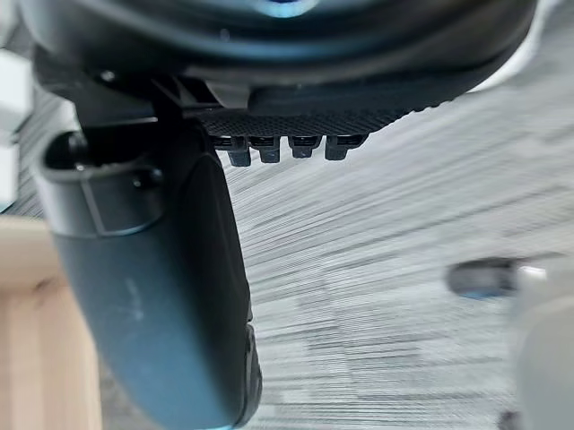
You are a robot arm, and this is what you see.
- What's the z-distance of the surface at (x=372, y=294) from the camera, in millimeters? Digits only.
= 610
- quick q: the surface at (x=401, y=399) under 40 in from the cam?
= Yes
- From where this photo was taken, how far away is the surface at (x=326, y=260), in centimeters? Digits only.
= 66.9
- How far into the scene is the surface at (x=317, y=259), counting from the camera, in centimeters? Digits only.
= 68.2
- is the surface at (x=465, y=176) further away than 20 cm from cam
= Yes
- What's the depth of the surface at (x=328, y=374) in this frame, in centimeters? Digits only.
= 64.1
